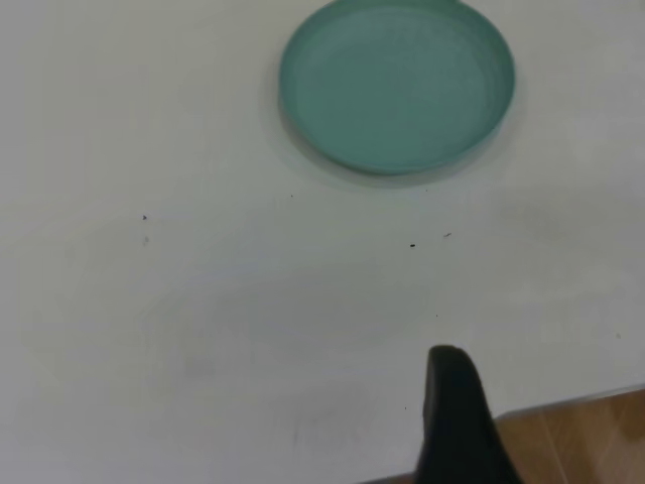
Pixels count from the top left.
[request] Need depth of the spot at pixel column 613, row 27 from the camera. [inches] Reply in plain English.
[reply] About 21.9 inches from the camera.
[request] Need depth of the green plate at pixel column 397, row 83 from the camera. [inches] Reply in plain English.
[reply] About 21.0 inches from the camera.
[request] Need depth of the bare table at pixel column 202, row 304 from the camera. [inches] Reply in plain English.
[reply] About 18.0 inches from the camera.
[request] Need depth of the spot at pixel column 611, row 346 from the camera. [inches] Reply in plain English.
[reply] About 17.0 inches from the camera.
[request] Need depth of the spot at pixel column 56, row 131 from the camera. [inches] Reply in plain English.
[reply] About 20.8 inches from the camera.
